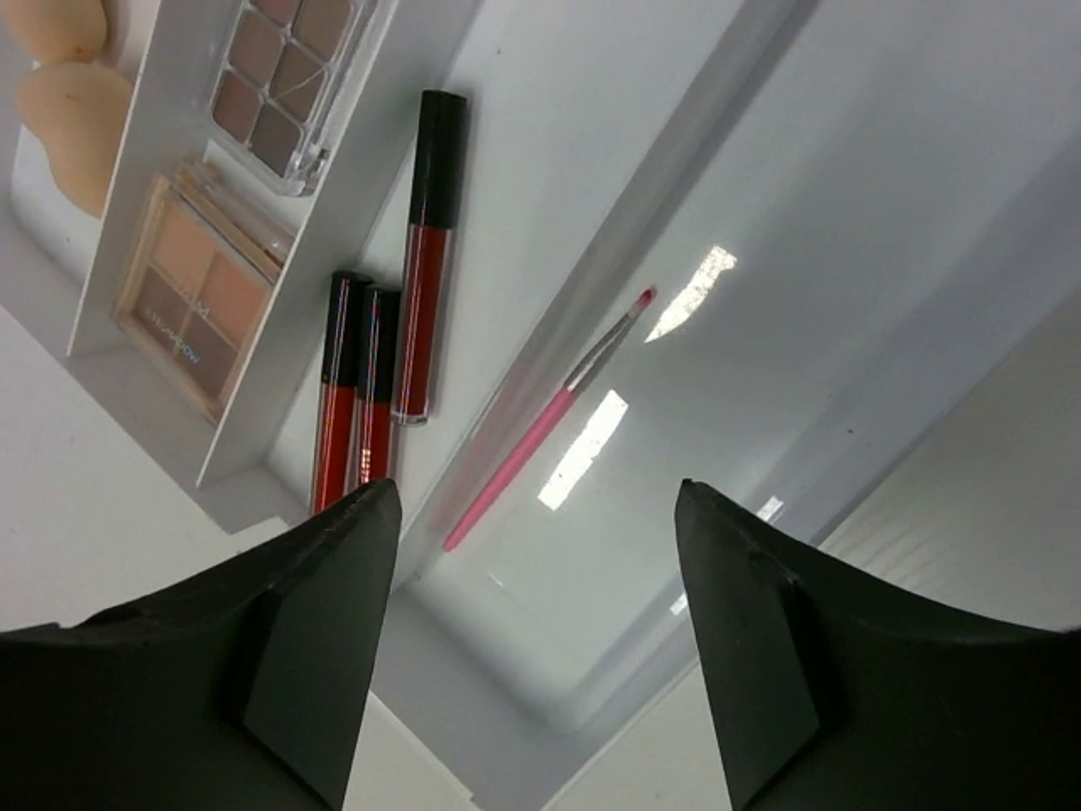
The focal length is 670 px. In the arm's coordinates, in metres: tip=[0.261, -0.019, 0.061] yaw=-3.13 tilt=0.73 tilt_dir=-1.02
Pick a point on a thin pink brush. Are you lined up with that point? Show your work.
Thin pink brush: at (586, 370)
Going straight down, the gripper lands at: (621, 427)
Gap right in the image ≈ -0.011 m
Gap up in the image ≈ 0.016 m
Image right, in the arm's axes = (cos(yaw), sin(yaw)) = (cos(-3.13), sin(-3.13)) = (-1.000, -0.012)
Image up, in the arm's axes = (-sin(yaw), cos(yaw)) = (0.012, -1.000)
Move = gap right × image right + gap up × image up = -0.011 × (-1.000, -0.012) + 0.016 × (0.012, -1.000) = (0.011, -0.016) m
Goal = tip + move = (0.261, -0.019) + (0.011, -0.016) = (0.272, -0.035) m
Length of the move = √(0.011² + (-0.016)²) = 0.019 m
Lined up (within 0.02 m)? 0.019 < 0.02, so yes
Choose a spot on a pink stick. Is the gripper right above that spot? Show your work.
Pink stick: at (561, 404)
Going straight down, the gripper lands at: (621, 427)
Gap right in the image ≈ -0.019 m
Gap up in the image ≈ 0.005 m
Image right, in the arm's axes = (cos(yaw), sin(yaw)) = (cos(-3.13), sin(-3.13)) = (-1.000, -0.012)
Image up, in the arm's axes = (-sin(yaw), cos(yaw)) = (0.012, -1.000)
Move = gap right × image right + gap up × image up = -0.019 × (-1.000, -0.012) + 0.005 × (0.012, -1.000) = (0.019, -0.005) m
Goal = tip + move = (0.261, -0.019) + (0.019, -0.005) = (0.280, -0.024) m
Length of the move = √(0.019² + (-0.005)²) = 0.01965 m
Lined up (within 0.02 m)? 0.01965 < 0.02, so yes
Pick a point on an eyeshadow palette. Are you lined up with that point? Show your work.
Eyeshadow palette: at (291, 49)
Going straight down, the gripper lands at: (621, 427)
Gap right in the image ≈ -0.111 m
Gap up in the image ≈ 0.116 m
Image right, in the arm's axes = (cos(yaw), sin(yaw)) = (cos(-3.13), sin(-3.13)) = (-1.000, -0.012)
Image up, in the arm's axes = (-sin(yaw), cos(yaw)) = (0.012, -1.000)
Move = gap right × image right + gap up × image up = -0.111 × (-1.000, -0.012) + 0.116 × (0.012, -1.000) = (0.112, -0.115) m
Goal = tip + move = (0.261, -0.019) + (0.112, -0.115) = (0.373, -0.134) m
Length of the move = √(0.112² + (-0.115)²) = 0.161 m
Lined up (within 0.02 m)? 0.161 ≥ 0.02, so no
